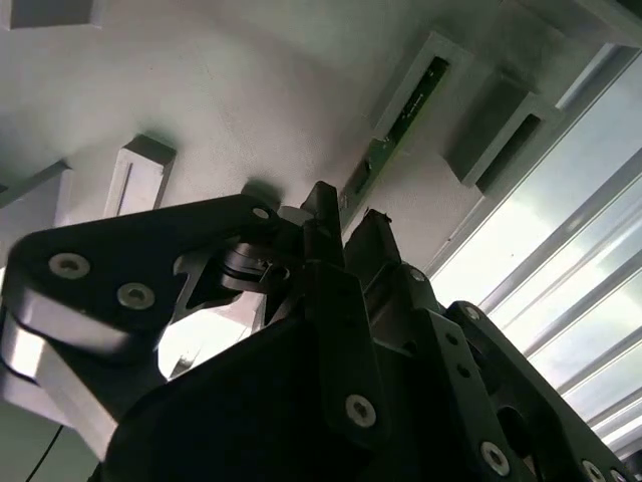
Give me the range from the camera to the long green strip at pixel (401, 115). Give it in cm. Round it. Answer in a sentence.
In this image, the depth of the long green strip at pixel (401, 115) is roughly 13 centimeters.

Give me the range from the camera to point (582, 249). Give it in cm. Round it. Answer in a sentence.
In this image, the depth of point (582, 249) is roughly 18 centimeters.

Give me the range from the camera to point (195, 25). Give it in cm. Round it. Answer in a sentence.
In this image, the depth of point (195, 25) is roughly 14 centimeters.

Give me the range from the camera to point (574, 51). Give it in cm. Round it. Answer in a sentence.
In this image, the depth of point (574, 51) is roughly 13 centimeters.

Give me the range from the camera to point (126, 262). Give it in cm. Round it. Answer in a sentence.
In this image, the depth of point (126, 262) is roughly 8 centimeters.

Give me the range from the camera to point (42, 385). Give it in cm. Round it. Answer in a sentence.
In this image, the depth of point (42, 385) is roughly 7 centimeters.

